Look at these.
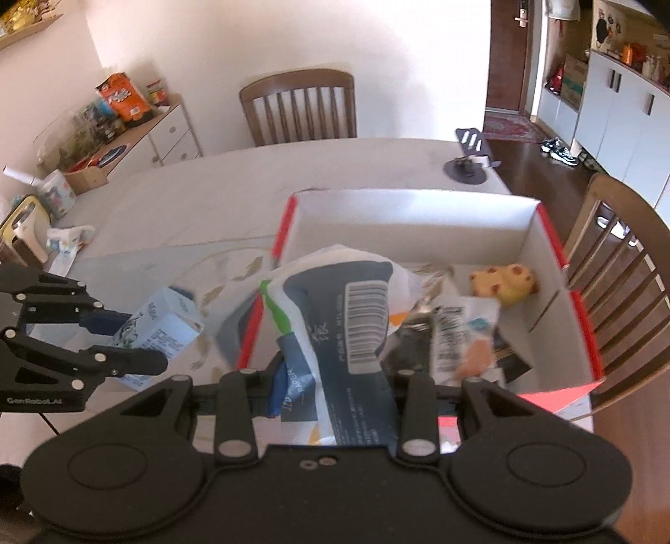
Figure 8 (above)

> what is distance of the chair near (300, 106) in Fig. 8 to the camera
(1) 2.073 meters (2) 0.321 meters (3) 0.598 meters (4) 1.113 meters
(4)
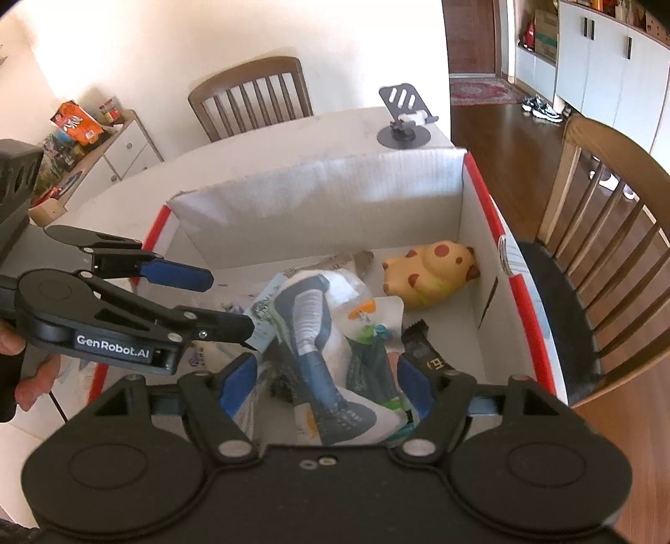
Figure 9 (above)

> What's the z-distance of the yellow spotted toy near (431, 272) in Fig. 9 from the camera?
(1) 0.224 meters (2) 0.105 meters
(1)
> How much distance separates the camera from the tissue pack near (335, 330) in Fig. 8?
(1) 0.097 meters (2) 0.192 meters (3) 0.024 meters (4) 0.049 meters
(1)
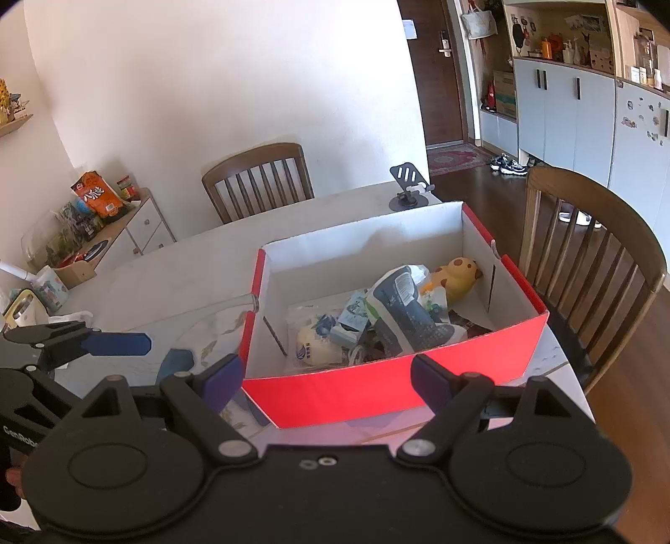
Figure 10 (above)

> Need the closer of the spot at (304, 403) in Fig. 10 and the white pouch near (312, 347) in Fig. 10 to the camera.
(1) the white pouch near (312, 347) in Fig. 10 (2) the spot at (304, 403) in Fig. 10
(2)
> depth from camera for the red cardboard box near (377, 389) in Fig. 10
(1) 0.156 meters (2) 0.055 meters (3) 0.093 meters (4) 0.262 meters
(4)
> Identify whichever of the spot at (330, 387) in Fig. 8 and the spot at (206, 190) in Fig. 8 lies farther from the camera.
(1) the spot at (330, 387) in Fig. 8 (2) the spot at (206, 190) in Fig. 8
(2)
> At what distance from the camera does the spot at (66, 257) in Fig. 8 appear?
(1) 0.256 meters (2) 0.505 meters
(2)
